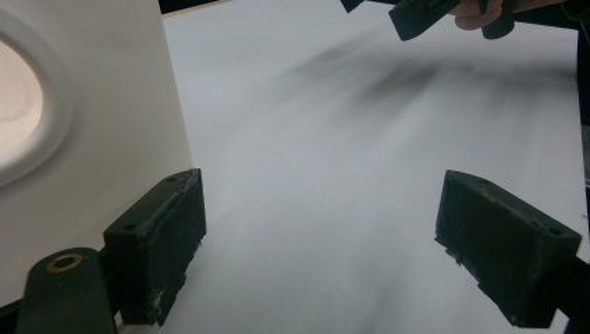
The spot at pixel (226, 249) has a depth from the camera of 5.8 inches.
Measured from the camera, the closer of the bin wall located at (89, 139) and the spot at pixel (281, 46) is the bin wall located at (89, 139).
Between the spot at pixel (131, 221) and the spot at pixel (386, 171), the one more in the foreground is the spot at pixel (131, 221).
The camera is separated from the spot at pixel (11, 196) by 2.6 inches.
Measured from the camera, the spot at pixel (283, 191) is 7.1 inches away.
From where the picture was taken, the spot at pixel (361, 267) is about 5.6 inches away.
